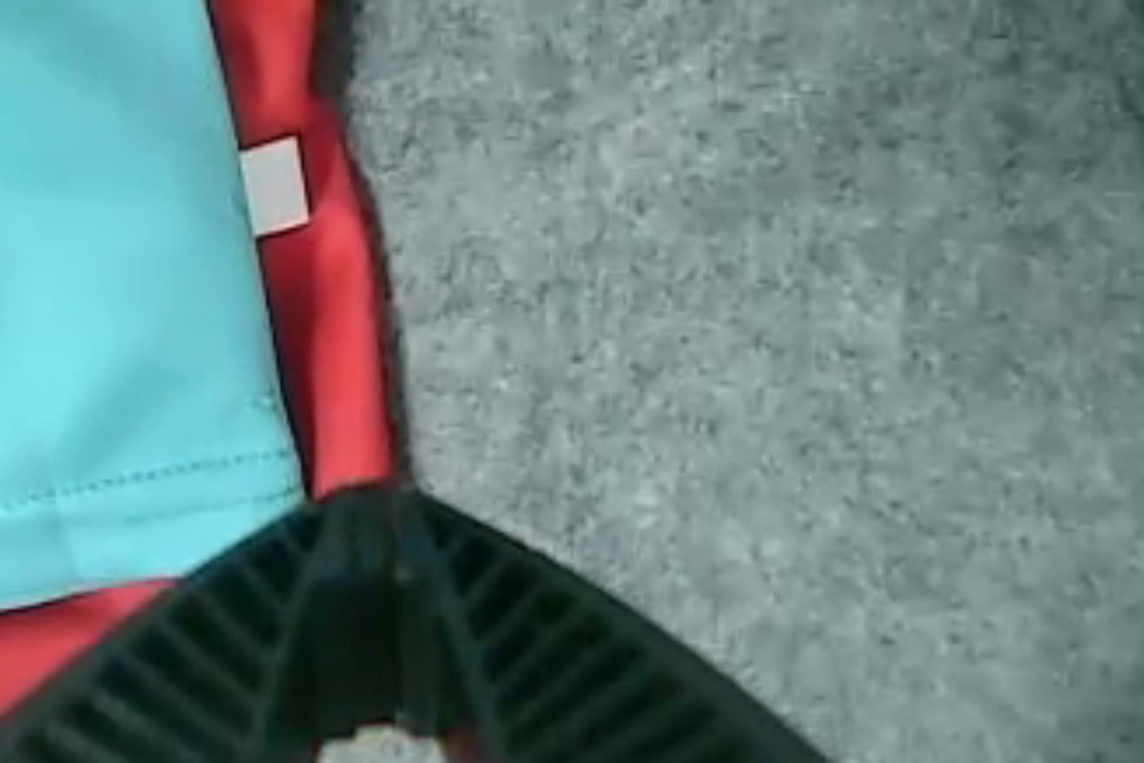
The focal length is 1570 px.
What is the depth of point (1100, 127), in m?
0.222
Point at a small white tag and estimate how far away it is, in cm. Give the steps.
Location: (267, 166)
Endpoints: (268, 144), (283, 234)
Size in pixels = √((283 - 268)² + (234 - 144)²) = 91 px
Real size ≈ 1.4 cm
Distance from the camera = focal length · real size / size in pixels = 1570 · 1.4 / 91 = 24.2 cm
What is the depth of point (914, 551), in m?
0.230
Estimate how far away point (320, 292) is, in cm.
24.6
